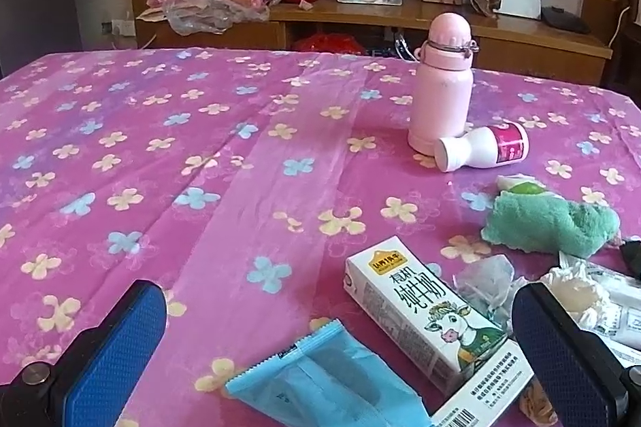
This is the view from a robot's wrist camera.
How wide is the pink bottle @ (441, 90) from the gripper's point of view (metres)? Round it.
0.07
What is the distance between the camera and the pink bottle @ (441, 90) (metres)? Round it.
0.45
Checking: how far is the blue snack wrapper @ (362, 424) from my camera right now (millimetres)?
173
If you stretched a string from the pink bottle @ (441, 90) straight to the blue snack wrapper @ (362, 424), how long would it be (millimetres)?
365
